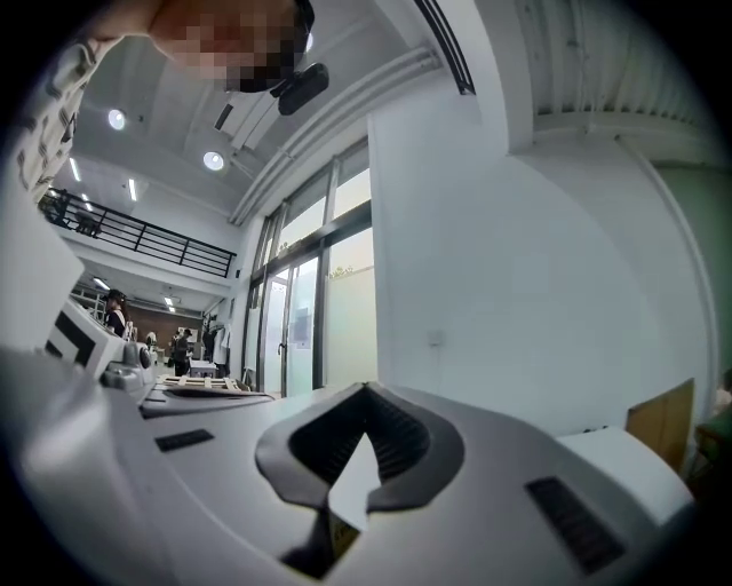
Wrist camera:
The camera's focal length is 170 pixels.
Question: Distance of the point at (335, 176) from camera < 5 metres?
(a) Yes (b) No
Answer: a

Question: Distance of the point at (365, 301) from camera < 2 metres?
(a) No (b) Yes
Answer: b

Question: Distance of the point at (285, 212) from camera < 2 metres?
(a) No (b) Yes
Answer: a

